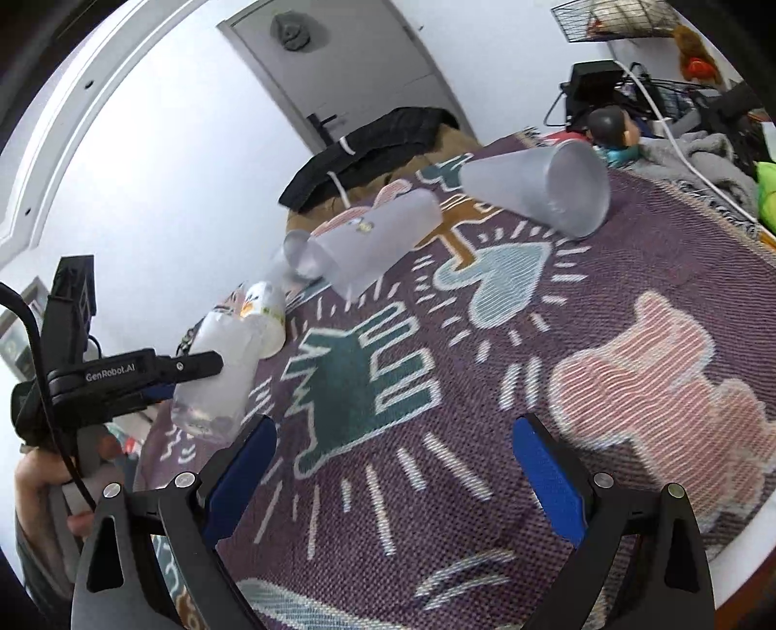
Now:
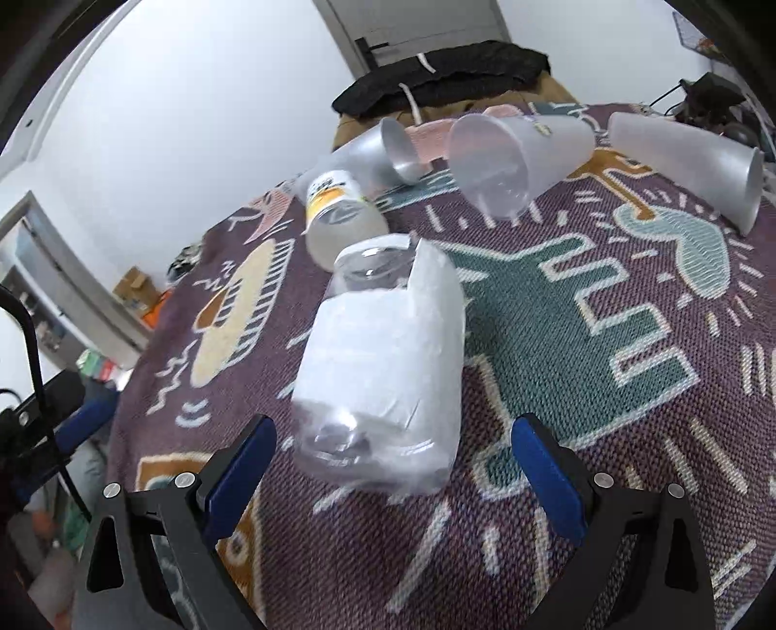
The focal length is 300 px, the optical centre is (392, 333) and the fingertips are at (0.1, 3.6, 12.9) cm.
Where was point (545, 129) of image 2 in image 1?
[367, 226]
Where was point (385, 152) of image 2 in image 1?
[287, 263]
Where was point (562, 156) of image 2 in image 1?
[392, 238]
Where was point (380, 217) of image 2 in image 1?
[277, 320]
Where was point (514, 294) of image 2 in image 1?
[338, 360]
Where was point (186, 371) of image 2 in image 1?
[184, 431]
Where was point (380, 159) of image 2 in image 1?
[286, 268]
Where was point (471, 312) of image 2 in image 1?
[314, 376]
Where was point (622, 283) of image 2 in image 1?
[410, 337]
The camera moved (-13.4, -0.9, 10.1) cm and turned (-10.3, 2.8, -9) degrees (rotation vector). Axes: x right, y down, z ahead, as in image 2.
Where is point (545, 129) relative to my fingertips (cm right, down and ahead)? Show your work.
Same point in image 1: (367, 226)
Lens distortion: too large to triangulate
Depth by eye ≈ 16.6 cm
Right of the camera ≈ 11.6 cm
Down from the camera ≈ -15.5 cm
From the fingertips = (right, down, depth) - fingertips = (11.6, -15.5, 16.6) - (0.1, 3.6, 12.9) = (11.5, -19.1, 3.7) cm
Between the fingers? no
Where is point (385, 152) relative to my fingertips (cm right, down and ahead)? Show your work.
Same point in image 1: (287, 263)
Lens distortion: too large to triangulate
Depth by eye ≈ 25.8 cm
Right of the camera ≈ -0.7 cm
Down from the camera ≈ -17.9 cm
From the fingertips = (right, down, depth) - fingertips = (-0.7, -17.9, 25.8) - (0.1, 3.6, 12.9) = (-0.8, -21.5, 12.9) cm
Between the fingers? no
